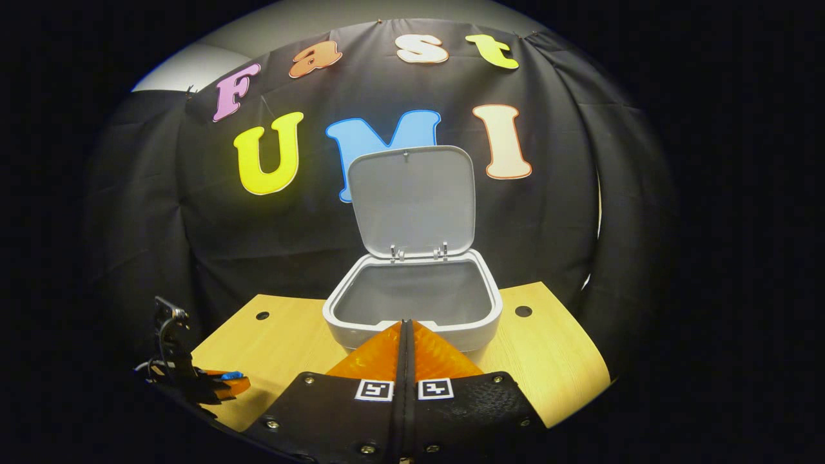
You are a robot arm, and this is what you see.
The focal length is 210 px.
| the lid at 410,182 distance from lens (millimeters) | 311 |
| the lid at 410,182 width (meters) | 0.203 |
